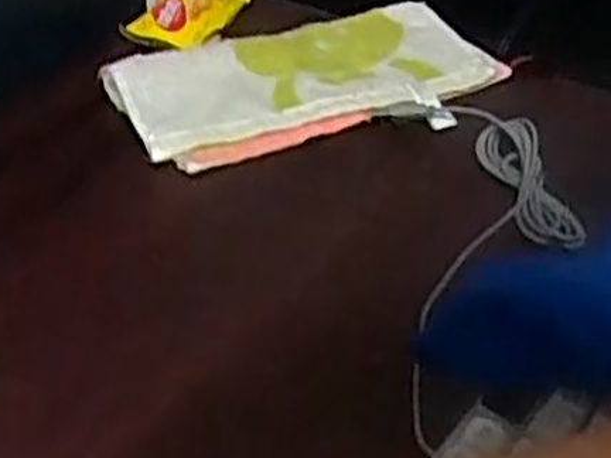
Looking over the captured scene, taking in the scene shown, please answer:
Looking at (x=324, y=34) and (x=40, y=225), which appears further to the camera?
(x=324, y=34)

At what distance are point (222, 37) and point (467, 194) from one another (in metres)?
0.219

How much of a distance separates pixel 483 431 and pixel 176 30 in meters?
0.403

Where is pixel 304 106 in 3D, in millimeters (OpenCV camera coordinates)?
(0, -77, 631)

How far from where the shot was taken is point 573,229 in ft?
1.780

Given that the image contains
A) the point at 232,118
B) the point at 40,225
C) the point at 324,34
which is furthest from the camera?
the point at 324,34

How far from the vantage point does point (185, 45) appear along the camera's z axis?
2.229 feet

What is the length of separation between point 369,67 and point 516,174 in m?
0.149

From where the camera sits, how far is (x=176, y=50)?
0.673m

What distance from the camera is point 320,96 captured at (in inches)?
25.13

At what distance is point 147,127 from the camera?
60.9cm

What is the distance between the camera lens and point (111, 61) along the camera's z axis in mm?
669

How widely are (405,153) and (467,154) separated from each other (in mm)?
38

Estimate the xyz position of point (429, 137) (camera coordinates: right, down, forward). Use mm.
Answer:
(77, -57, 623)

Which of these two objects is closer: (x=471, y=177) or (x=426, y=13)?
(x=471, y=177)

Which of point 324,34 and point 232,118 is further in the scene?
point 324,34

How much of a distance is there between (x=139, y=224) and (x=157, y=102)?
0.097 m

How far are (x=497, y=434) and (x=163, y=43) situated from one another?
39.5 cm

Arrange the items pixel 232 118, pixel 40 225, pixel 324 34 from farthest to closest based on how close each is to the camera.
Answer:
pixel 324 34, pixel 232 118, pixel 40 225

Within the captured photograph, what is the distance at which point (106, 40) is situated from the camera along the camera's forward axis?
0.671 m

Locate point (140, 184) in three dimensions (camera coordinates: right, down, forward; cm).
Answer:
(-9.6, -2.6, 58.0)

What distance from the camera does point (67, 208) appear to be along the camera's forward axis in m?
0.560

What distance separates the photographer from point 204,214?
22.30 inches
